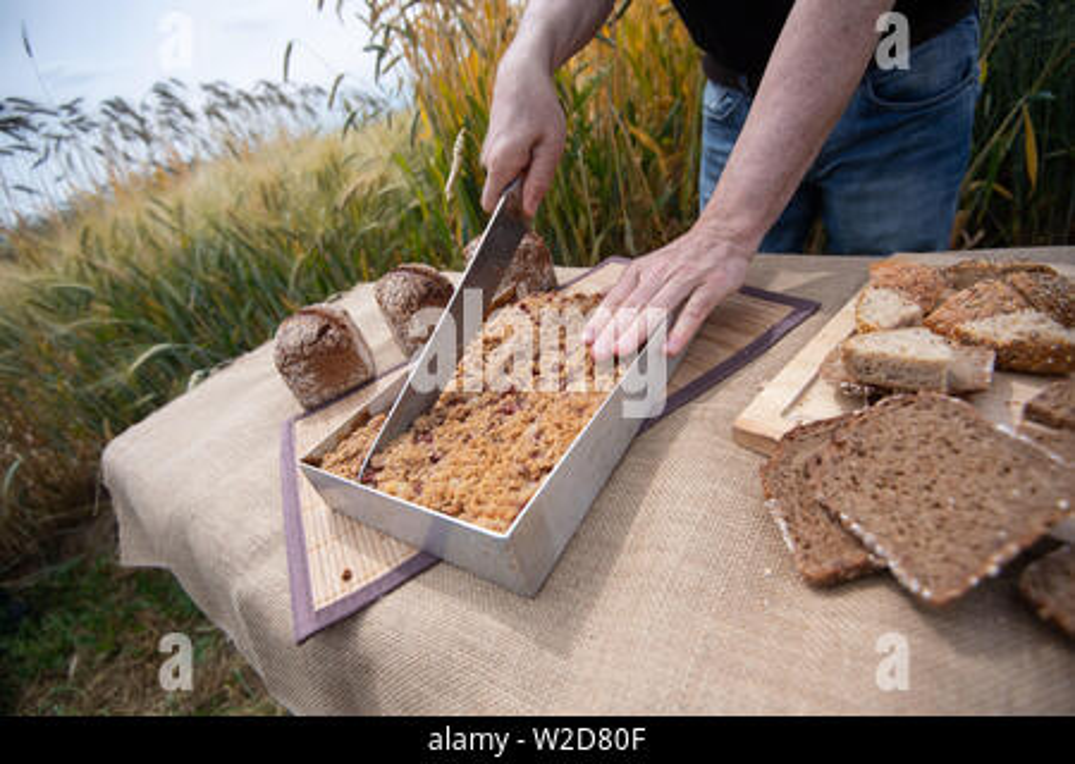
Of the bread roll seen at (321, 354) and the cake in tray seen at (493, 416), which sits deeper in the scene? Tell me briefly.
Looks like the bread roll.
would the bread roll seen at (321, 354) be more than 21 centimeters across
no
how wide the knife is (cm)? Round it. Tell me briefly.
Approximately 4 centimeters.
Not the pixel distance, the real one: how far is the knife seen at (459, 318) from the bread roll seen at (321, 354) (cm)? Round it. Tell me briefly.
Roughly 18 centimeters in a straight line.
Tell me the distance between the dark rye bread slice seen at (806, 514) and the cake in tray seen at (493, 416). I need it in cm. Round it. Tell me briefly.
Roughly 25 centimeters in a straight line.
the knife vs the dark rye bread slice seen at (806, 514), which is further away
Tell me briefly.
The knife, by depth.
